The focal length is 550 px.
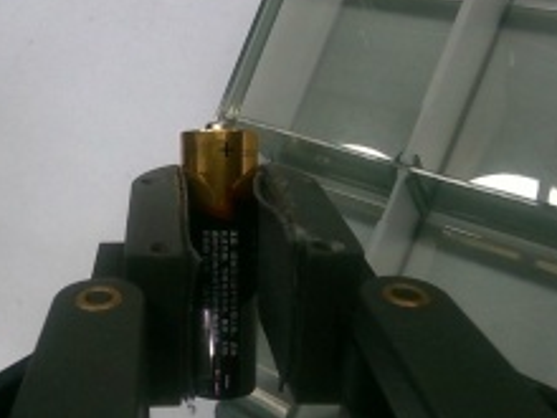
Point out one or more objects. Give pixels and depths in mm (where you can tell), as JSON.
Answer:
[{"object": "black-and-gold battery", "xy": [221, 277], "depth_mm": 96}, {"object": "clear compartment box", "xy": [532, 112]}]

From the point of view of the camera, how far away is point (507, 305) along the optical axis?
150 millimetres

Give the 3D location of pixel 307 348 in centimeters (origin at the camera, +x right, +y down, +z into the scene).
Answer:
(0.4, 2.0, 7.9)

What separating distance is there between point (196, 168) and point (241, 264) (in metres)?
0.02

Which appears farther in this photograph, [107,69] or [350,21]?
[107,69]

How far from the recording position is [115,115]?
205 mm

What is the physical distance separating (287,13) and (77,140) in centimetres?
10.2

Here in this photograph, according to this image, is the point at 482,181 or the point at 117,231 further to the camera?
the point at 117,231

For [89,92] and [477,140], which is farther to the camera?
[89,92]

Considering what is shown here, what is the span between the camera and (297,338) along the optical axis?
79 mm

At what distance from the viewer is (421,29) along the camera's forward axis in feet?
0.57

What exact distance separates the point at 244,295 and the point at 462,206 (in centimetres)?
7.1

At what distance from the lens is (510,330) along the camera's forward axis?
14.8 centimetres

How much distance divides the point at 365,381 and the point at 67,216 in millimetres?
159

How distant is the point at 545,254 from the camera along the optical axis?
0.490 feet

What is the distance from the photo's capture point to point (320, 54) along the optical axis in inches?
7.17

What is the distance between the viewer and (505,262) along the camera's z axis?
0.15m

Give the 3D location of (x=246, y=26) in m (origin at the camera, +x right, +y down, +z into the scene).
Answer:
(-0.012, -0.063, 0.194)
